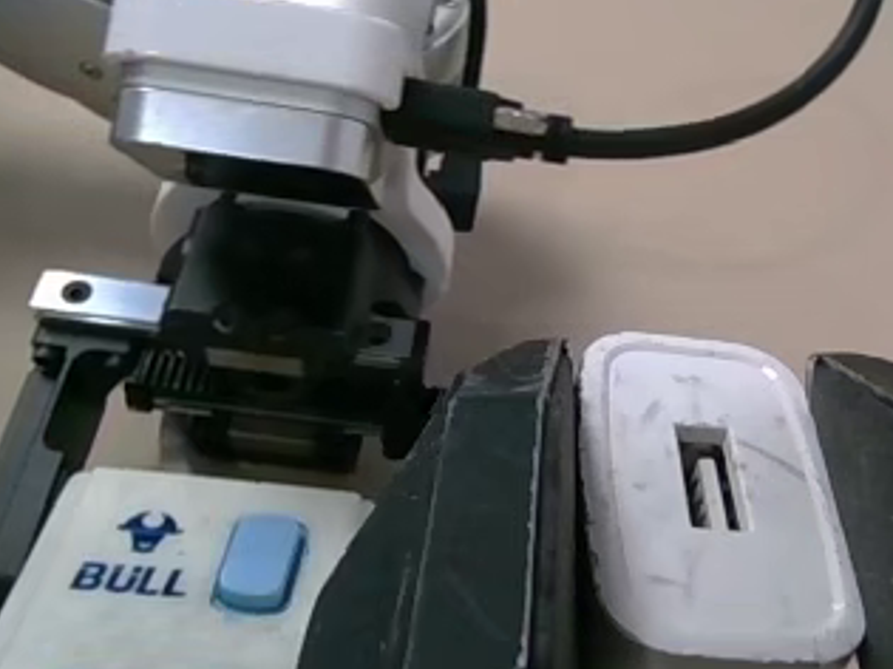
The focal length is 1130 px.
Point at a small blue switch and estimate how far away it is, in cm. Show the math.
Position in the image: (262, 562)
Edge pixels: (225, 551), (295, 575)
Apparent size = sqrt((295 - 225)^2 + (575 - 551)^2) = 74 px
True size: about 1.3 cm
Distance from the camera = focal length * true size / apparent size = 1130 * 1.3 / 74 = 19.9 cm
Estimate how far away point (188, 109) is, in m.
0.186
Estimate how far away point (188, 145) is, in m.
0.185
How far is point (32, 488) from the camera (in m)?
0.208
